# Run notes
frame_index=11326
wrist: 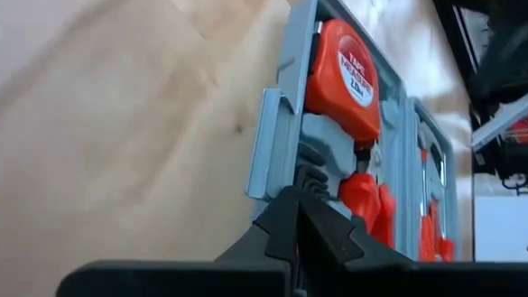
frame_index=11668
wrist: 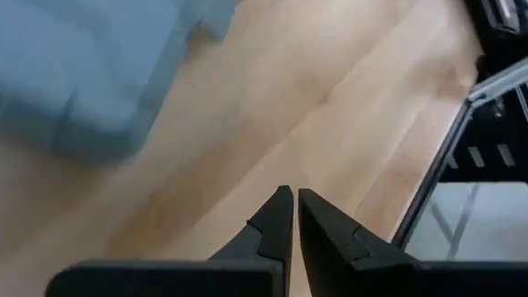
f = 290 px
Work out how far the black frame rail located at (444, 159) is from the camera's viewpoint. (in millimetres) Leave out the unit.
341
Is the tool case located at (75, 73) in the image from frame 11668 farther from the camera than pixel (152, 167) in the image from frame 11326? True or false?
true
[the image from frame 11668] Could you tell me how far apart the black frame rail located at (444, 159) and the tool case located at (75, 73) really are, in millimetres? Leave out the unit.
367
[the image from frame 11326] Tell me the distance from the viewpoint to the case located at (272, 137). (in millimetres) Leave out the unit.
120
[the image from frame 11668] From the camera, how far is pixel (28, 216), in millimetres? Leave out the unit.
127
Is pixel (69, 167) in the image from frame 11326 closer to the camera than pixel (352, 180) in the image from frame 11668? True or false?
true
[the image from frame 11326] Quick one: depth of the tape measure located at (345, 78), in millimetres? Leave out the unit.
154
